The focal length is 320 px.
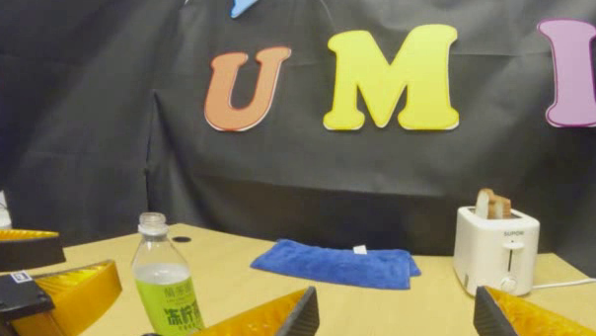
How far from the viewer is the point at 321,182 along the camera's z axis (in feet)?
2.730

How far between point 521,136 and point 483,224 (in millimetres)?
292

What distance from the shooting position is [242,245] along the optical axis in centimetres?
84.5

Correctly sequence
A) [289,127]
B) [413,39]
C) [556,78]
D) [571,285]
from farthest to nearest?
[289,127] > [413,39] > [556,78] > [571,285]

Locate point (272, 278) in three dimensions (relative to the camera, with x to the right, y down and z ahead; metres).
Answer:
(-0.066, 0.256, 0.627)

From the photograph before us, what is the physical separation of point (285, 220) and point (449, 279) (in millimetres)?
479

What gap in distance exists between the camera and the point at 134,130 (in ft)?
3.604

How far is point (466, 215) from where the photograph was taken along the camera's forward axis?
540 mm

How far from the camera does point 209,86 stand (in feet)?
3.515

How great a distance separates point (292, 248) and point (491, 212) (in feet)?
1.554

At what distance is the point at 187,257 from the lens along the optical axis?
2.342 feet

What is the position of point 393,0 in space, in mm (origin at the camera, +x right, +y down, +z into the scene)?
(239, -550, 765)

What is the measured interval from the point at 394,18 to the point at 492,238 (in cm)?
69.7

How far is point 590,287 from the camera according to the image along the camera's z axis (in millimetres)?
364

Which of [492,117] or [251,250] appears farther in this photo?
[251,250]

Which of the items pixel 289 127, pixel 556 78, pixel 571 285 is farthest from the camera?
pixel 289 127

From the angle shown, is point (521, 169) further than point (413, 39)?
No

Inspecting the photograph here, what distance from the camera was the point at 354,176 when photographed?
2.592ft

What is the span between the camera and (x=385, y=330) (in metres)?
0.402

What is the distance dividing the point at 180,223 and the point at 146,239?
2.642 feet

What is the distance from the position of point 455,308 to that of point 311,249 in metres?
0.394

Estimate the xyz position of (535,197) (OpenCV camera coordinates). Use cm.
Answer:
(53.3, 8.6, 57.1)

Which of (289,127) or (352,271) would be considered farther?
(289,127)
